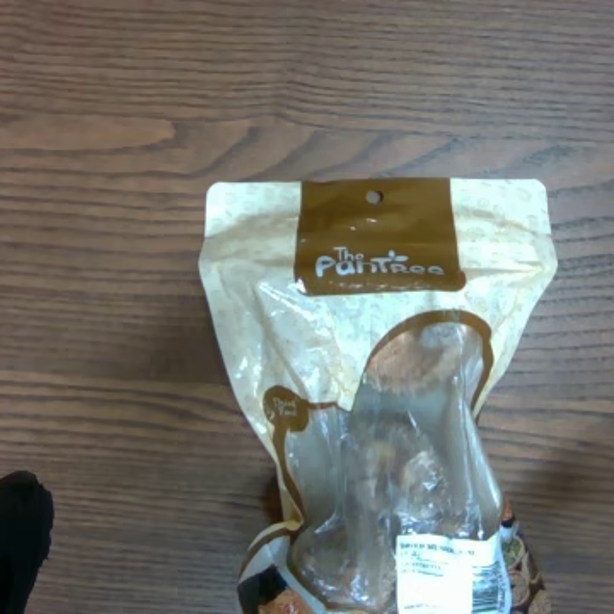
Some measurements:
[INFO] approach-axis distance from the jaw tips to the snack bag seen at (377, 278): 139 mm.
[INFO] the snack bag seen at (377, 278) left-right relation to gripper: Right.
